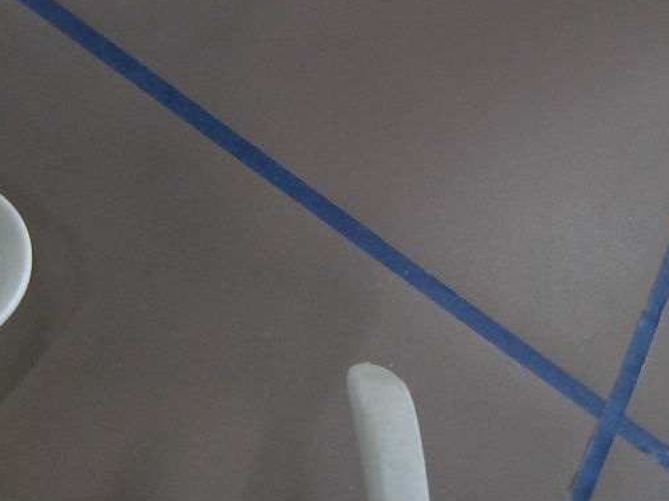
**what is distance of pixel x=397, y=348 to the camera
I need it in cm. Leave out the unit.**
26.1

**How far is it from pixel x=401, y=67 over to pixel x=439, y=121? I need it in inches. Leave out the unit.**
1.3

